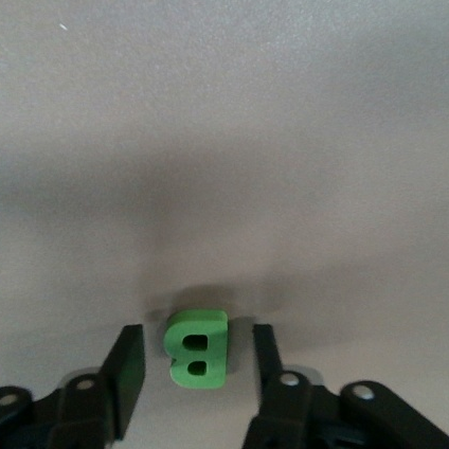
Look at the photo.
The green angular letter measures 0.9 in across.
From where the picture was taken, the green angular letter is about 6.3 in away.
